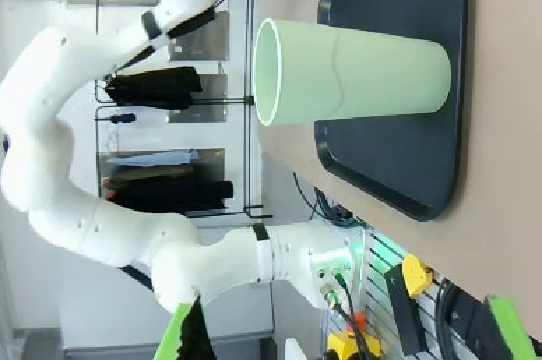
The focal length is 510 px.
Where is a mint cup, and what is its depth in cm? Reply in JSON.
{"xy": [317, 73], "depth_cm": 37.4}
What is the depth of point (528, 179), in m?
0.353
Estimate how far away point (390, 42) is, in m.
0.412
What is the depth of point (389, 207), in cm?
55.3
